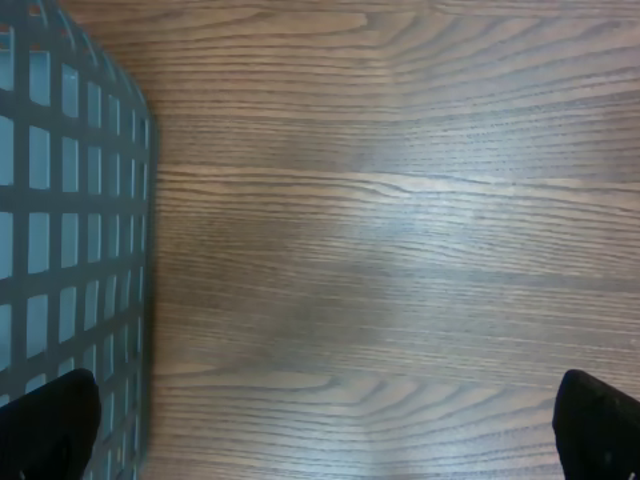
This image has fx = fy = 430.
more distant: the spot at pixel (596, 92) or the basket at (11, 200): spot at pixel (596, 92)
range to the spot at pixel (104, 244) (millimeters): 273
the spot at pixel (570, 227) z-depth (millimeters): 329
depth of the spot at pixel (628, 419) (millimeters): 73
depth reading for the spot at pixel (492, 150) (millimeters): 332
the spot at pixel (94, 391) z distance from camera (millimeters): 93
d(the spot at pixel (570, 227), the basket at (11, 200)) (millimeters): 355
